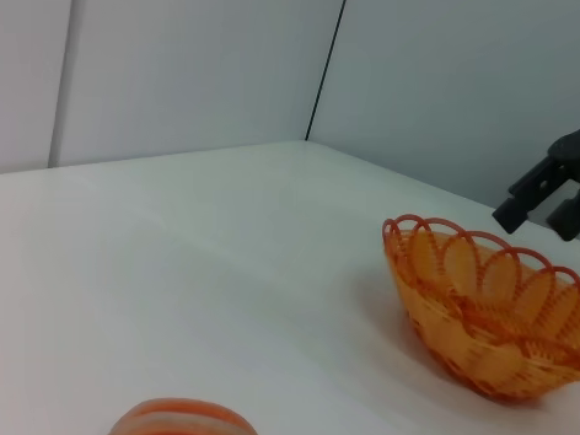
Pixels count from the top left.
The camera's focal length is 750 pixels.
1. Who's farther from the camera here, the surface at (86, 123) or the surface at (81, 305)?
the surface at (86, 123)
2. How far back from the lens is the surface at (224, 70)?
approximately 0.71 m
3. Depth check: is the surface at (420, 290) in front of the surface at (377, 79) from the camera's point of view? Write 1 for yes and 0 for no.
1
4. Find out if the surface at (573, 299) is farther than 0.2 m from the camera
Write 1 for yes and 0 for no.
1
